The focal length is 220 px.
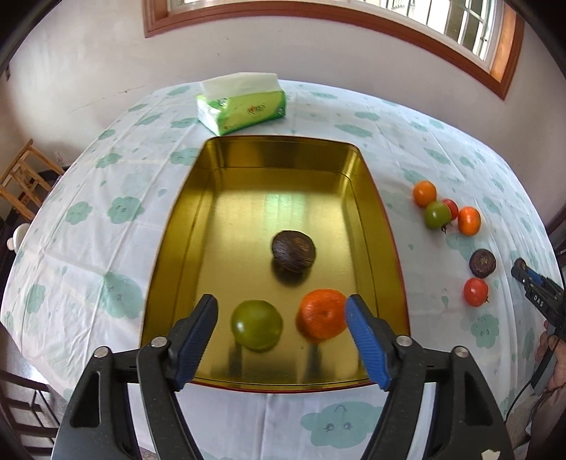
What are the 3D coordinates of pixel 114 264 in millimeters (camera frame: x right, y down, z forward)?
(-177, 25, 181)

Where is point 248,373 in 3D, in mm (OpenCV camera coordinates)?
(-25, 100, 142)

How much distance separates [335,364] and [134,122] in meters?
0.565

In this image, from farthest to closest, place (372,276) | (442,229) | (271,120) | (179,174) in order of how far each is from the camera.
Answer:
(271,120) > (179,174) > (442,229) > (372,276)

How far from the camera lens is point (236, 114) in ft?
0.947

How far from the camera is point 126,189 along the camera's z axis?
24.0 cm

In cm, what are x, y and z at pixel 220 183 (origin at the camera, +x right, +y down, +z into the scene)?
(-7.2, -6.8, 24.5)

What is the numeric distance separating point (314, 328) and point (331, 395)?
0.061 metres

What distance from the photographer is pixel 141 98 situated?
0.706 metres

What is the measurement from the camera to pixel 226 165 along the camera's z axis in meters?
0.253

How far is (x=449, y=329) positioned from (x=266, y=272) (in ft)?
0.646

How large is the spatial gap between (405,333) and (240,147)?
9.49 inches

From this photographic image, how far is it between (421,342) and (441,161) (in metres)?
0.357

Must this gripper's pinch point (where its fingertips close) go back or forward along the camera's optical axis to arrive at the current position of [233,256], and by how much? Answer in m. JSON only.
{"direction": "forward", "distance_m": 0.065}

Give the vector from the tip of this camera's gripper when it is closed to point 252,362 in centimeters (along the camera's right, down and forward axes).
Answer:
(-2.2, 5.8, 1.6)

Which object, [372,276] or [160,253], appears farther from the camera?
[372,276]

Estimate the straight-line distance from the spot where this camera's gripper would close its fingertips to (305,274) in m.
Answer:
0.063

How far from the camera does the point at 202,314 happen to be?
0.088 m

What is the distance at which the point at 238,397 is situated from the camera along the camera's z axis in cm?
13.1

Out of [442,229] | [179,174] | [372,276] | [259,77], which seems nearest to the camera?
[372,276]

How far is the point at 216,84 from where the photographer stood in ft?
0.841

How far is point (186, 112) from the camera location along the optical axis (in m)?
0.366

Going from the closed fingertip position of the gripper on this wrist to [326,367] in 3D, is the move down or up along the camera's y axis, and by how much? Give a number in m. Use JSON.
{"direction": "down", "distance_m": 0.064}

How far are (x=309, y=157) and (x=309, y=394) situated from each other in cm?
24.2

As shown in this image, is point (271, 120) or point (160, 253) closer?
point (160, 253)

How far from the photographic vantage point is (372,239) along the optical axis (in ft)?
0.632

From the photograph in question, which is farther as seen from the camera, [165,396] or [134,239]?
[134,239]
